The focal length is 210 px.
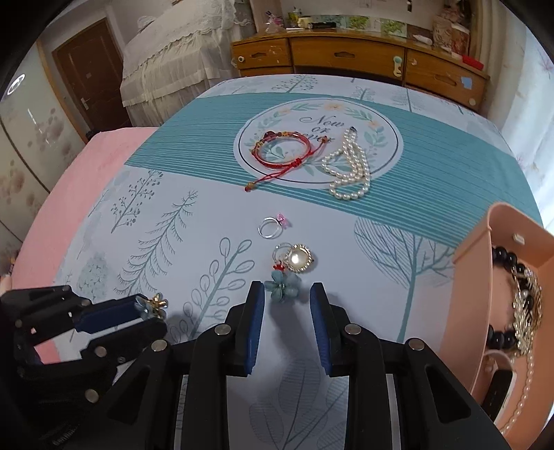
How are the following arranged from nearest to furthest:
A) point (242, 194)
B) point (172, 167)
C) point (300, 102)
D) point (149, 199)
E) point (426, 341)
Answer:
point (426, 341) → point (242, 194) → point (149, 199) → point (172, 167) → point (300, 102)

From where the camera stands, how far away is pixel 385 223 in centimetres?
15.1

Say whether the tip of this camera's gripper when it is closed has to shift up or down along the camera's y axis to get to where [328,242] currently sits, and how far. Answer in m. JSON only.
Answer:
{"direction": "up", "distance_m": 0.033}

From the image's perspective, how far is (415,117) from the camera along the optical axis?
23.0 cm

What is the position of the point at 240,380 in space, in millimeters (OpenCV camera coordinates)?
(-28, 89, 110)

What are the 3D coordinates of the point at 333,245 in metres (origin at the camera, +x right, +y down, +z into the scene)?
(0.034, 0.005, 0.149)

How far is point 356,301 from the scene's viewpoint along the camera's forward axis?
126 millimetres

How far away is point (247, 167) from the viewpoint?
207mm

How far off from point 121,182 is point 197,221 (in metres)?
0.215

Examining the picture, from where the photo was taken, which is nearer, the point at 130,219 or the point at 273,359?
the point at 273,359

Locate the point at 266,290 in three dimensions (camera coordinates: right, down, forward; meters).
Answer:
(-0.013, 0.035, 0.138)

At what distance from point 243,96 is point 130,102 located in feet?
6.639

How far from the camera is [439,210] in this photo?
0.149 meters

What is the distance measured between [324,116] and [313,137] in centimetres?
5.6

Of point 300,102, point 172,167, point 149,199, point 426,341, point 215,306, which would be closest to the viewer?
point 426,341

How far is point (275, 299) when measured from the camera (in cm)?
13.4

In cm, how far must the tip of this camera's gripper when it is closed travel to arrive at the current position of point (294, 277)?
1.5

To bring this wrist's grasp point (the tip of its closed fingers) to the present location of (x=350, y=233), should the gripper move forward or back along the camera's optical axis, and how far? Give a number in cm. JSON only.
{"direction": "forward", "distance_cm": 2.2}

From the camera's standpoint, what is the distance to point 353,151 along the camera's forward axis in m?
0.192

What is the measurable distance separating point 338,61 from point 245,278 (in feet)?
3.079

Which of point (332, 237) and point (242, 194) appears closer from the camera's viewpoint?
point (332, 237)

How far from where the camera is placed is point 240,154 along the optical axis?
0.222m

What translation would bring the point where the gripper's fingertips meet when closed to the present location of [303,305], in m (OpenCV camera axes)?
(0.010, 0.007, 0.001)

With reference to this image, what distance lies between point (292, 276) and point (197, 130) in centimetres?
28.2

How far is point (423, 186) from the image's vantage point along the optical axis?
164 mm

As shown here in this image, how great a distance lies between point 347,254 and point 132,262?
0.650 feet

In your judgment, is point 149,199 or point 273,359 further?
point 149,199
